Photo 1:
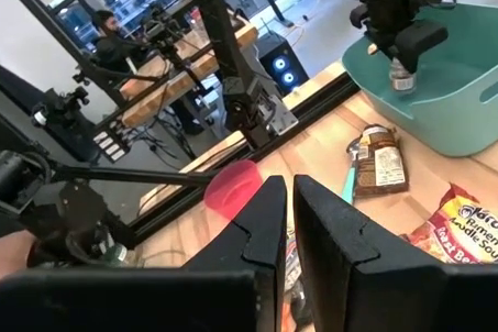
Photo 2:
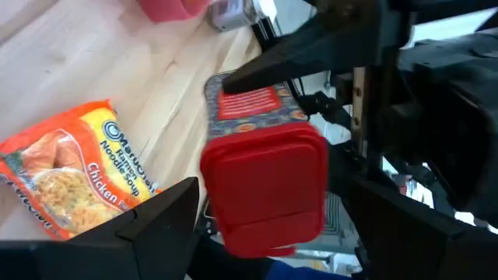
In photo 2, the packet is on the left.
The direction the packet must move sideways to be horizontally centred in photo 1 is left.
